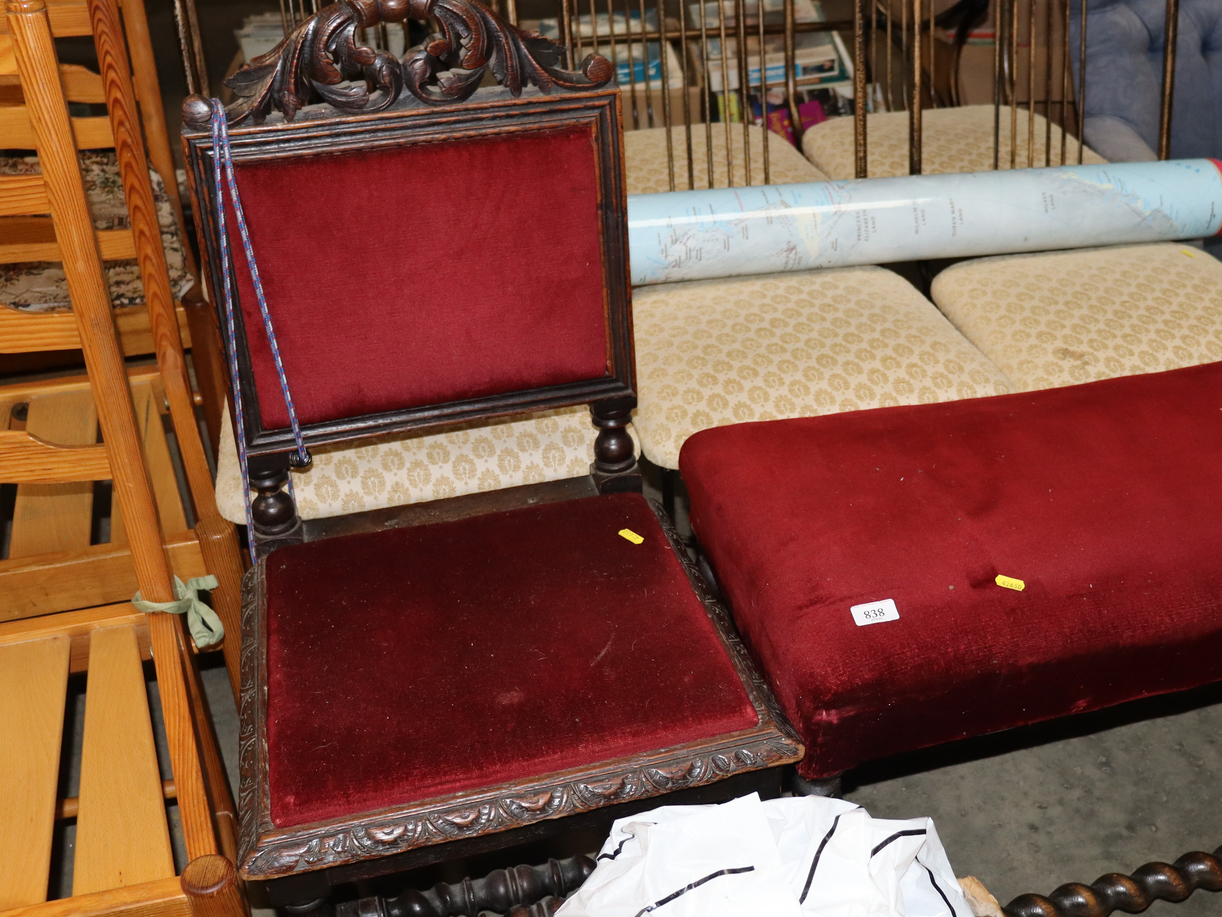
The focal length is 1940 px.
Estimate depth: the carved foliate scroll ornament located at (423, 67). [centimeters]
Close to 171.6 centimeters.
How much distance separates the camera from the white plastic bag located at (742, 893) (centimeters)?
156.8 centimeters from the camera.
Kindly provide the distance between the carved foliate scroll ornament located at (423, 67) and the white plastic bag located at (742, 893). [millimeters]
They're about 772 millimeters apart.
